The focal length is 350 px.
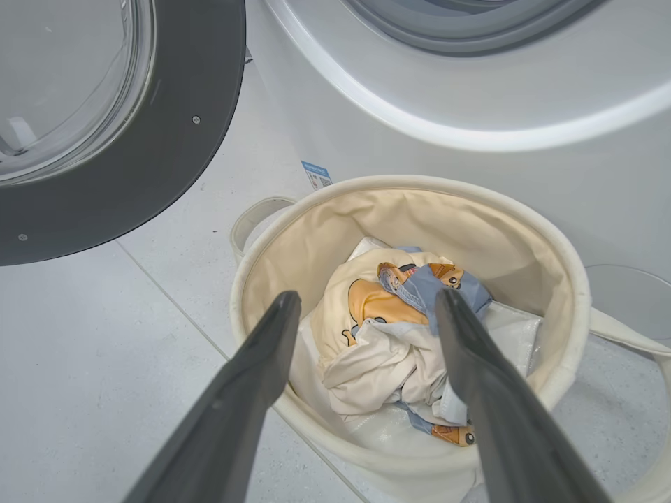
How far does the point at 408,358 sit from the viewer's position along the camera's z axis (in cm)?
30.0

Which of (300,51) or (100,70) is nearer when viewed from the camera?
(100,70)

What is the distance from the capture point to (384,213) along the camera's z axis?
1.333 feet

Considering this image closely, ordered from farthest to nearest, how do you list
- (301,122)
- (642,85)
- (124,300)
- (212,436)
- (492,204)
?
(124,300)
(301,122)
(492,204)
(642,85)
(212,436)

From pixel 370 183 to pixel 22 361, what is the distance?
2.683 feet

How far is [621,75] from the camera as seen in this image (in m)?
0.209

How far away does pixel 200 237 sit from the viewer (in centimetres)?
83.3

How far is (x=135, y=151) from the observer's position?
1.156 feet

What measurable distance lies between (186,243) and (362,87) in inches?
23.89

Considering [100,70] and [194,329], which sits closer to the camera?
[100,70]

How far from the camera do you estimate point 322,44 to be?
39.3 cm

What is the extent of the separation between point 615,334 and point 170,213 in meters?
0.981

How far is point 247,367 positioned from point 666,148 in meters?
0.286

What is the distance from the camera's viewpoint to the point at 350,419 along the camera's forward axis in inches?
13.06

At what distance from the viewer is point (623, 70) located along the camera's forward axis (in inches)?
8.15

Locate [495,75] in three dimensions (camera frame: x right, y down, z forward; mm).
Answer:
(135, -149, 277)

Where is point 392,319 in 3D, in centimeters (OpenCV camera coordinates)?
(4.8, 5.8, 28.8)
